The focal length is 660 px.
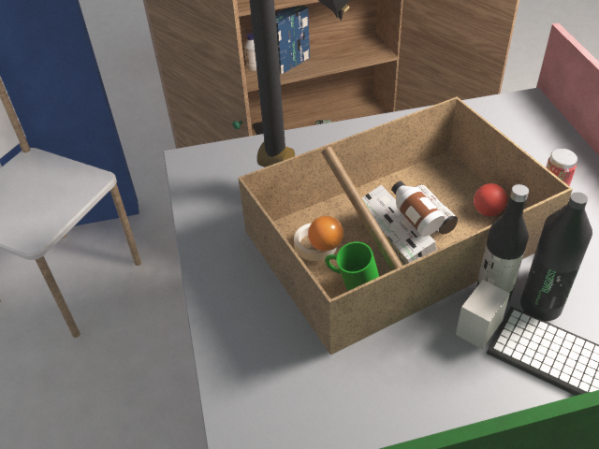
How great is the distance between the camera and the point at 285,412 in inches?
48.56

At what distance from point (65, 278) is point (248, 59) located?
1.123m

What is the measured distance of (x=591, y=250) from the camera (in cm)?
148.2

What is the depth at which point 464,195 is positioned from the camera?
1.624 m

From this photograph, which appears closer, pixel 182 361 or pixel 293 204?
pixel 293 204

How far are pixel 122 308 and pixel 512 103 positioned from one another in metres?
1.598

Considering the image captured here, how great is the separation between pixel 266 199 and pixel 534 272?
2.014ft

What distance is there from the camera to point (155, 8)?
2.094 meters

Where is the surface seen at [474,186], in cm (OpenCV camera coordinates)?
(44.2, -9.6, 164.4)

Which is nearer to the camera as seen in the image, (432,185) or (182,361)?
(432,185)

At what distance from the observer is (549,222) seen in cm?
121.1

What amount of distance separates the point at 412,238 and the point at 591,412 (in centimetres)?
60.9

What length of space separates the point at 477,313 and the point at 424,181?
0.495m

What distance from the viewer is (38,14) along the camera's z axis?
2216mm

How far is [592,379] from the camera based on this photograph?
1.234 m

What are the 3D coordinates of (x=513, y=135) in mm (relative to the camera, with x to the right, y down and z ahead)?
(589, -246, 1789)

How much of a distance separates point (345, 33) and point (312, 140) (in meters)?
1.049

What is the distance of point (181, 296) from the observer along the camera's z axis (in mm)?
2579

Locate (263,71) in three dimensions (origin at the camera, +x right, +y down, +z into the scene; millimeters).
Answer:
(-75, -320, 1388)

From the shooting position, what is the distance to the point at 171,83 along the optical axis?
228.8 cm
